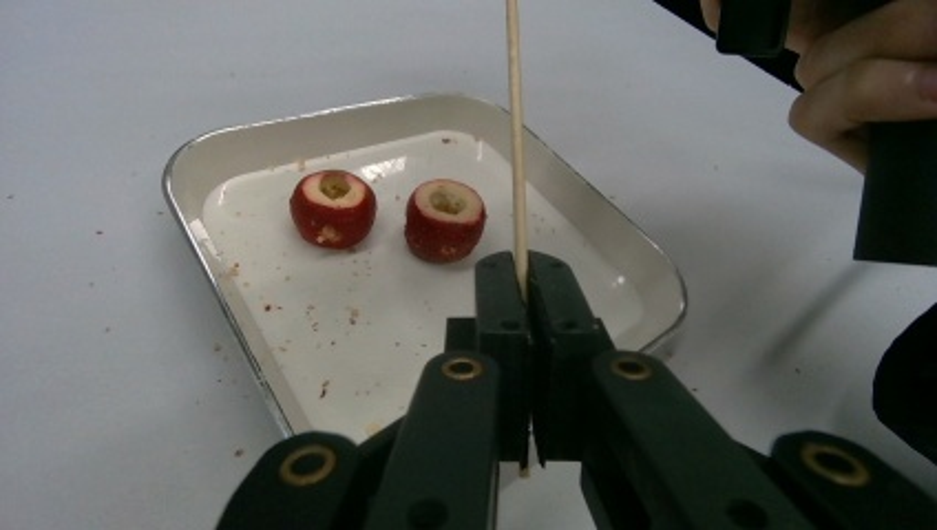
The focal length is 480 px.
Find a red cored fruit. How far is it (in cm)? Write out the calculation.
Pixel: (332, 202)
Edge pixels: (290, 209), (374, 209)
Span in the image = 374 - 290 = 84 px
Real span: about 2.8 cm
Distance from the camera = focal length * real span / span in the image = 480 * 2.8 / 84 = 16.0 cm
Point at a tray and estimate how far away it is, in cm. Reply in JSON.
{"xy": [337, 314], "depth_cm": 15.5}
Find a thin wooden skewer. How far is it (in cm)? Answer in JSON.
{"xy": [522, 266], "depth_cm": 9.2}
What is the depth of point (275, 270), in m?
0.161
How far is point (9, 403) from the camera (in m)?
0.120
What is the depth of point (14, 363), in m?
0.126
